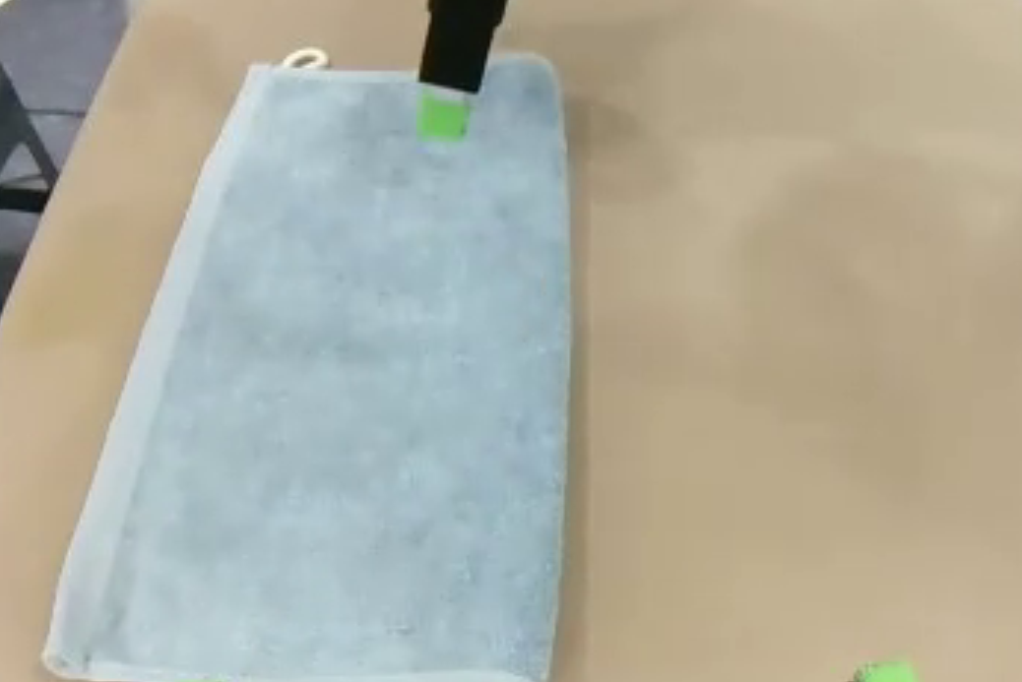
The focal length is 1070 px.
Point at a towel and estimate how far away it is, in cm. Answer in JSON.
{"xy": [326, 509], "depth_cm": 40.9}
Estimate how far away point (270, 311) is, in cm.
46.4
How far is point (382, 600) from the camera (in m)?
0.389
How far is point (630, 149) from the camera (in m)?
0.544
